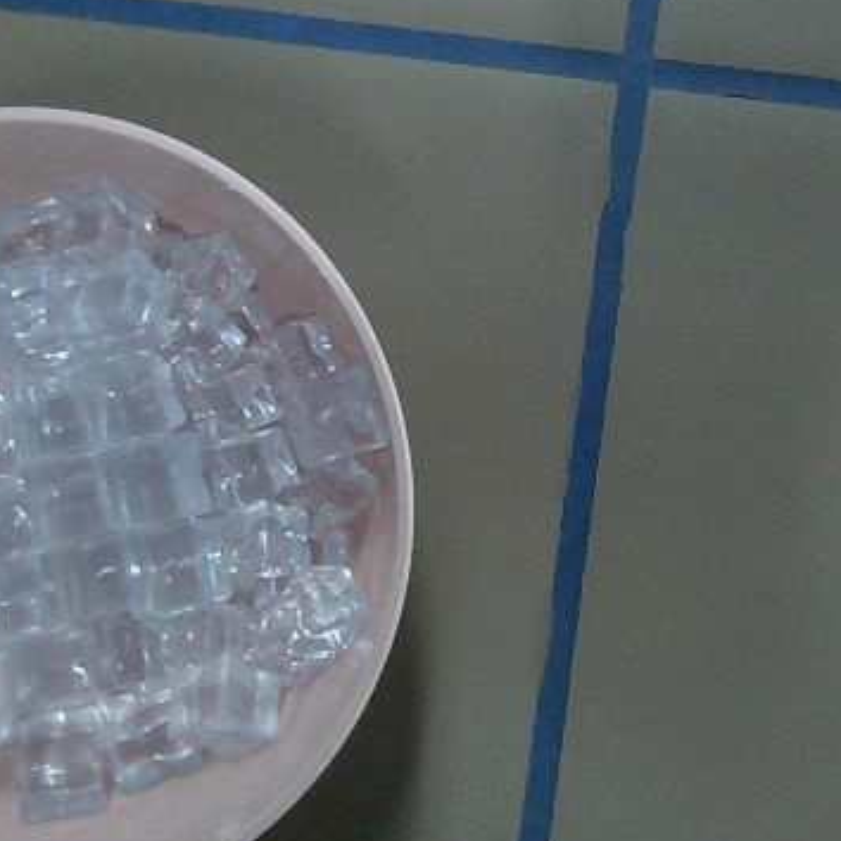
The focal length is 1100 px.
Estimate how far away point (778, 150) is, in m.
0.367
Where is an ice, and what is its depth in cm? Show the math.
Location: (60, 768)
Endpoints: (54, 714), (65, 815)
Size in pixels = √((65 - 54)² + (815 - 714)²) = 102 px
Actual size ≈ 2.8 cm
Distance = focal length × actual size / size in pixels = 1100 × 2.8 / 102 = 30.2 cm
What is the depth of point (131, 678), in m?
0.314
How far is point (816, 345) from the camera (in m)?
0.364
